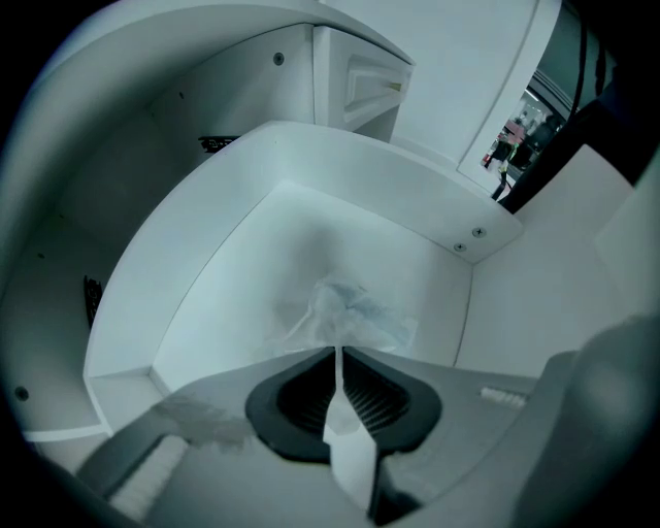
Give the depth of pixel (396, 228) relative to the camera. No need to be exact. about 7 inches
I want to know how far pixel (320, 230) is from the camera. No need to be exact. about 7 inches
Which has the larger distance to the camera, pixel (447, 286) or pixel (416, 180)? pixel (447, 286)
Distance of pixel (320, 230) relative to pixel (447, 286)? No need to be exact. about 7 inches
